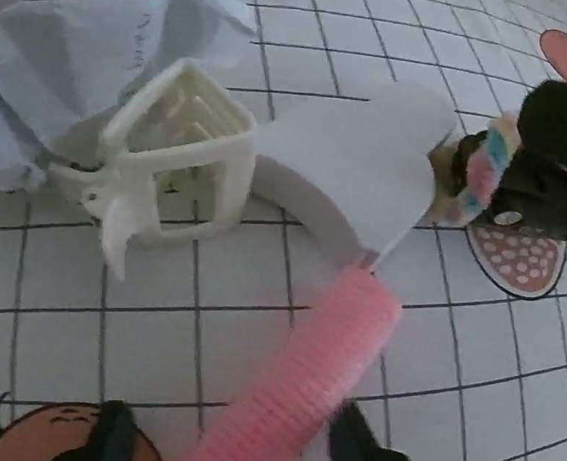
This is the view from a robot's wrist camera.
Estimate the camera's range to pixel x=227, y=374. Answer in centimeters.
12.5 cm

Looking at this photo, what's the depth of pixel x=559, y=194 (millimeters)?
139 mm

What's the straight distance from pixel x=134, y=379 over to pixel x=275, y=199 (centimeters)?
7.1 cm

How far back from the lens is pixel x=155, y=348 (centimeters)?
12.4 cm

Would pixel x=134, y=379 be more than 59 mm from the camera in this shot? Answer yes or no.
yes

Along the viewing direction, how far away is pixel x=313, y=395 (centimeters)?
10.9 cm

